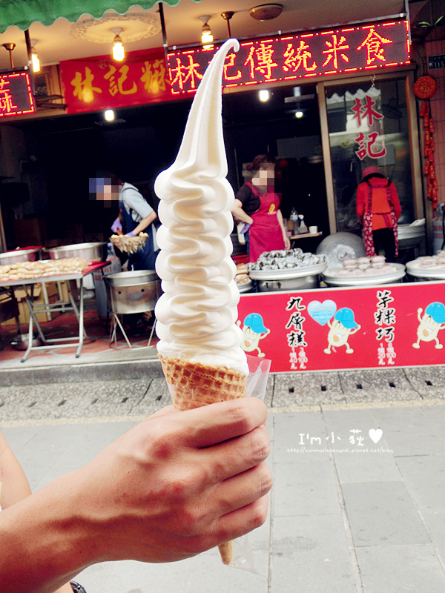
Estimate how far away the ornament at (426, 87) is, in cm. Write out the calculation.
Opposite edges: (425, 75), (425, 99)
Physical size ~ 22.6 cm
Size in the image = 99 - 75 = 24 px
Focal length ~ 650 px
Distance = focal length * physical size / size in the image = 650 * 22.6 / 24 = 612.1 cm
